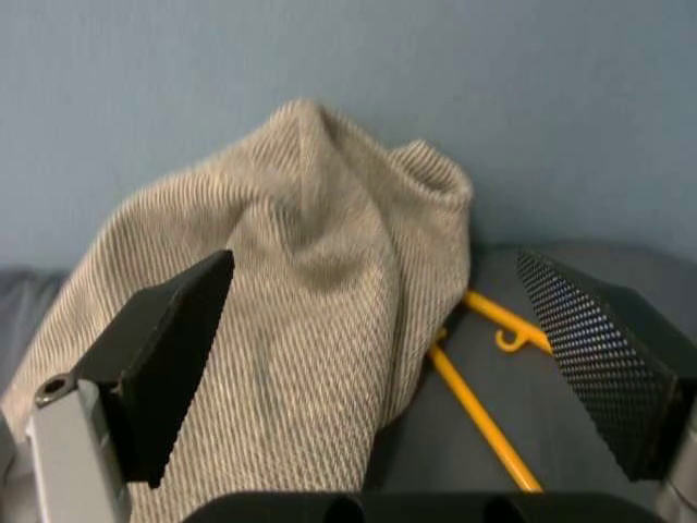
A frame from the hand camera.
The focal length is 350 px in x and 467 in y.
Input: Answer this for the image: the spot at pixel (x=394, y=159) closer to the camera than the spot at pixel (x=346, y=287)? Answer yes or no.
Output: no
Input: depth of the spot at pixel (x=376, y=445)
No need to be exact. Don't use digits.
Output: two hundred seventy-three millimetres
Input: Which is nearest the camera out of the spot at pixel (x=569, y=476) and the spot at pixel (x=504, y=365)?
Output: the spot at pixel (x=569, y=476)
